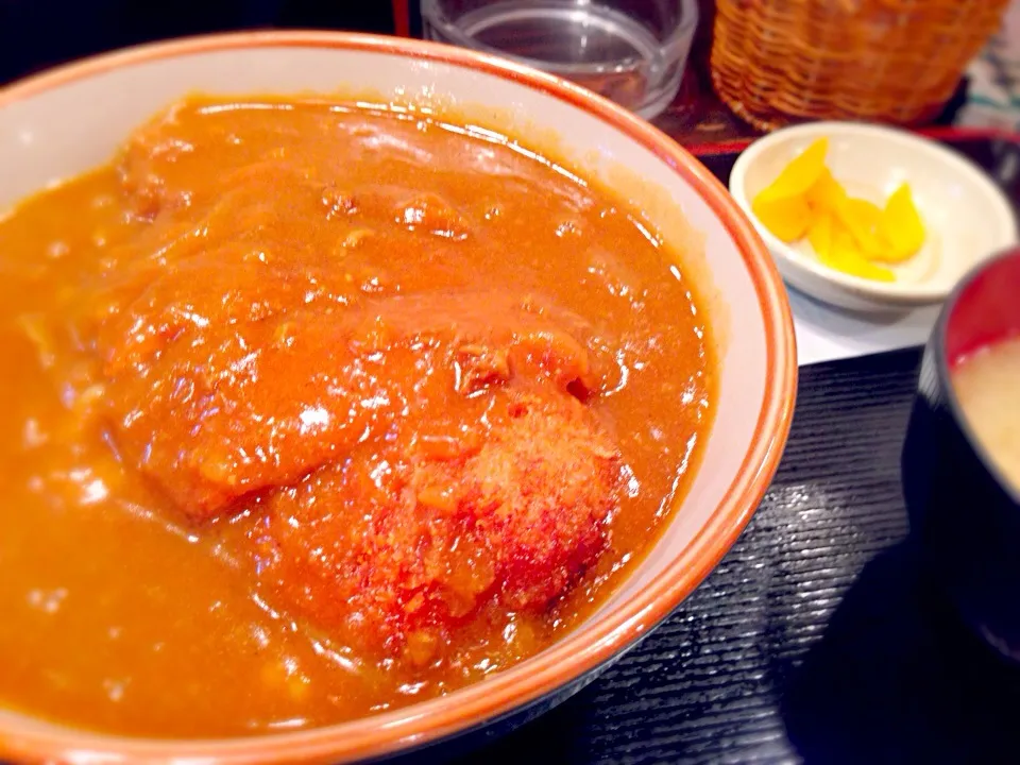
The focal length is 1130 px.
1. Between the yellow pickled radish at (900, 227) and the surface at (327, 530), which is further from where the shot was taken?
the yellow pickled radish at (900, 227)
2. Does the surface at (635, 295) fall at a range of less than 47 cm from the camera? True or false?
true
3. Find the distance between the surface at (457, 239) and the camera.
28 cm
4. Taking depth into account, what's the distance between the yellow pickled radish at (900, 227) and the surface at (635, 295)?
11 cm
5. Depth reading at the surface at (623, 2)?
41 cm
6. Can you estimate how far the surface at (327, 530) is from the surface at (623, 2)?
26 cm
